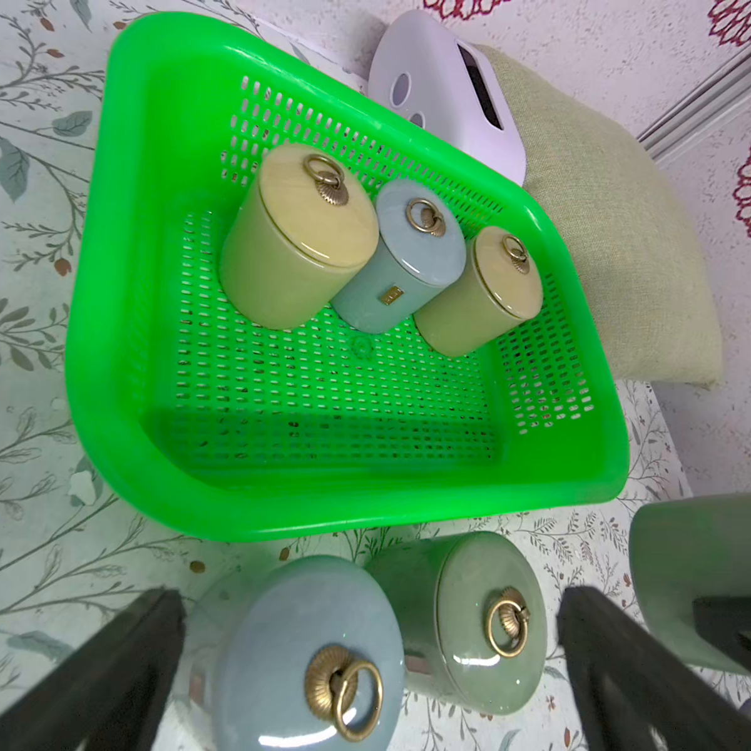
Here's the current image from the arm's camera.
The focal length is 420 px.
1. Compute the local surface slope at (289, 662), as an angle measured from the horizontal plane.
Approximately 16 deg.
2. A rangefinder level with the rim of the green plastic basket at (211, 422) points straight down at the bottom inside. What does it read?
Approximately 3.8 inches.
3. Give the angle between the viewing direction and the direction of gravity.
Approximately 41 deg.
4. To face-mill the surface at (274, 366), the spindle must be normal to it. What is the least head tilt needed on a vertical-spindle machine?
Approximately 2 deg.
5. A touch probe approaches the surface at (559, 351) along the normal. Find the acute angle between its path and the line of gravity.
Approximately 76 deg.
